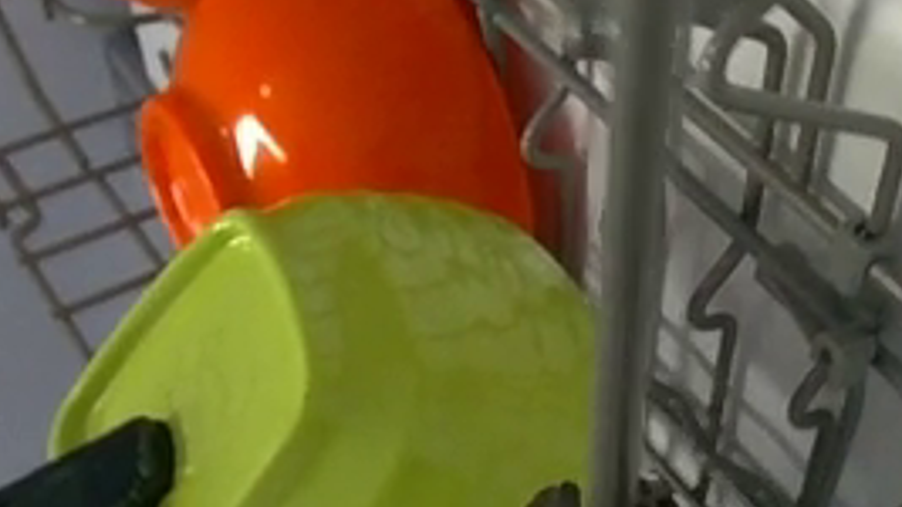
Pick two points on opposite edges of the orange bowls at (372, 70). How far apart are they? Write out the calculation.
Physical size ≈ 7.2 cm
Opposite edges: (174, 79), (491, 66)
Apparent size = √((491 - 174)² + (79 - 66)²) = 317 px
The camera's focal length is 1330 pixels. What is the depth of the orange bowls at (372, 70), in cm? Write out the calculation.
Depth = focal length · physical size / apparent size = 1330 · 7.2 / 317 = 30.2 cm
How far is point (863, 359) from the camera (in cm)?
22.4
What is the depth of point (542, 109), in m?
0.285
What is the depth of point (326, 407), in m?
0.184
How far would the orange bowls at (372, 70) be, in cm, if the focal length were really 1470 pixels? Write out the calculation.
Depth = focal length · physical size / apparent size = 1470 · 7.2 / 317 = 33.4 cm
